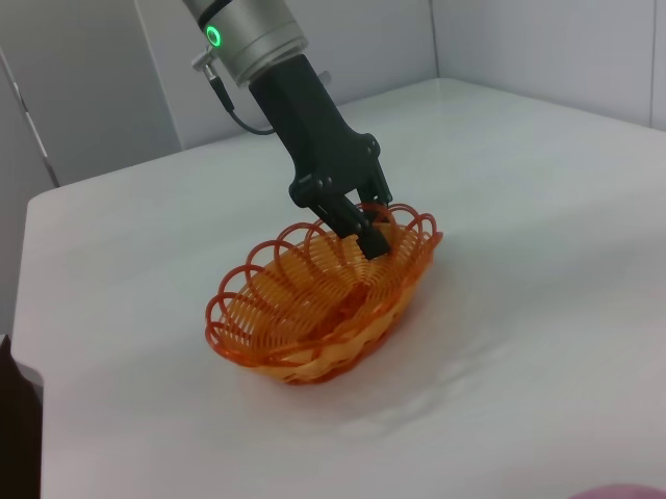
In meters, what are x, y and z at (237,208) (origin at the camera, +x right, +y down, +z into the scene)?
(-0.103, -0.043, 0.633)

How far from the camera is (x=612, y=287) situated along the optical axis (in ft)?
1.280

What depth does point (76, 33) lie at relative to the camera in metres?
1.042

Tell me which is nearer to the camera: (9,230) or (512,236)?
(512,236)

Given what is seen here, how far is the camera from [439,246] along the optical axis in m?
0.480

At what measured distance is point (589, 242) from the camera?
443 millimetres

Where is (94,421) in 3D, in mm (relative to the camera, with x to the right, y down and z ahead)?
(-143, 100, 371)

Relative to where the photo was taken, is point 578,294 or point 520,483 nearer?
point 520,483

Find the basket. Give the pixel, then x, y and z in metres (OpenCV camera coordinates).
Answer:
(303, 313), at (-0.024, 0.042, 0.421)

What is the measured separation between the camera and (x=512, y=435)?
0.300 metres

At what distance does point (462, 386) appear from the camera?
1.103 feet

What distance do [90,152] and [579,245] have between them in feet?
3.102

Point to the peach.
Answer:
(630, 493)

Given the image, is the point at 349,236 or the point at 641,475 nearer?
the point at 641,475

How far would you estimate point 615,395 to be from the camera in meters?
0.310

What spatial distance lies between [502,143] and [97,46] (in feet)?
2.420

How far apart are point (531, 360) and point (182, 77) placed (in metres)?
0.651

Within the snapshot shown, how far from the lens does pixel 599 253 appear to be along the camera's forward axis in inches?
16.89

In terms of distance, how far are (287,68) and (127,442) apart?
0.767 ft
